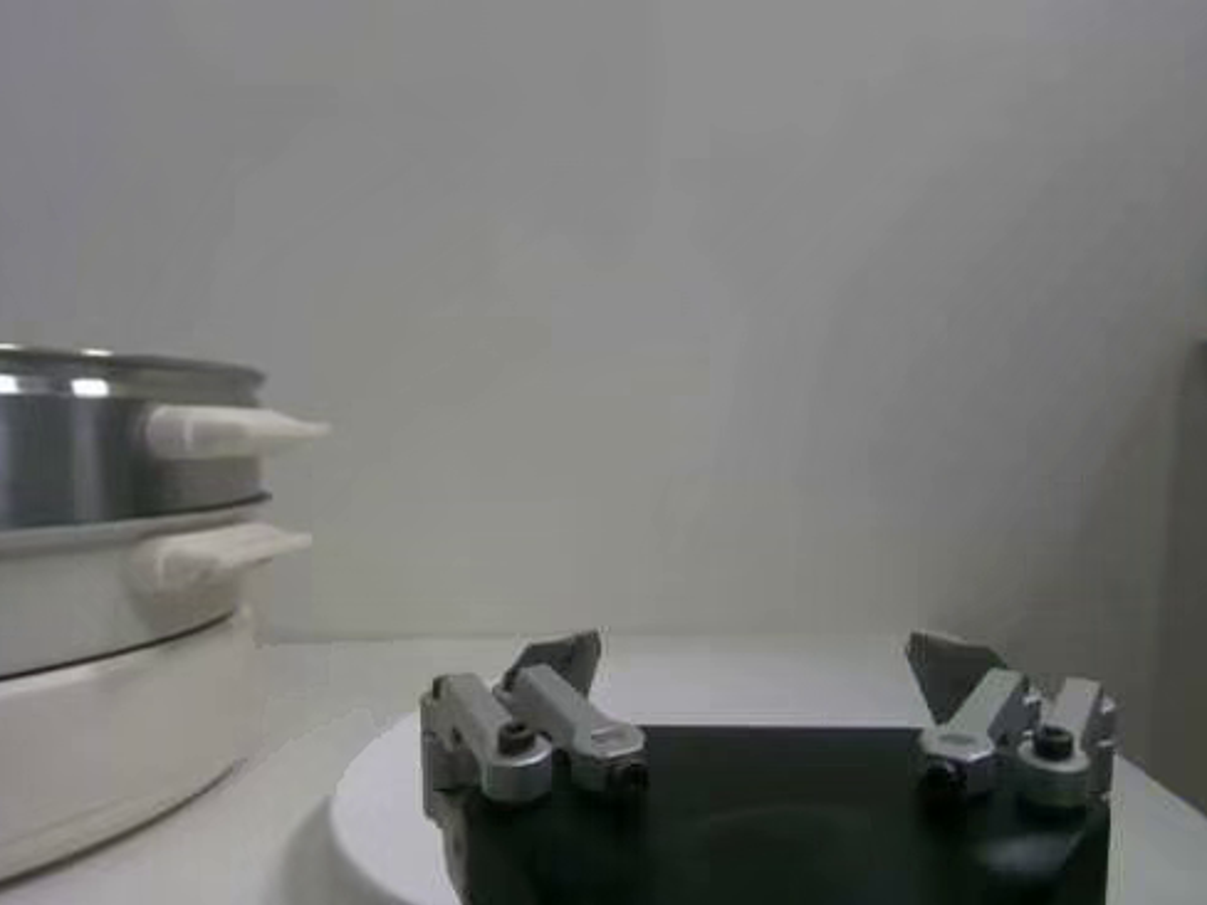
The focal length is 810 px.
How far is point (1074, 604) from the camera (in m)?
0.832
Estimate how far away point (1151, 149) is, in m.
0.813
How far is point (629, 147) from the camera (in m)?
0.734
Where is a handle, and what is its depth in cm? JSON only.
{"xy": [191, 431], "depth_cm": 36.5}
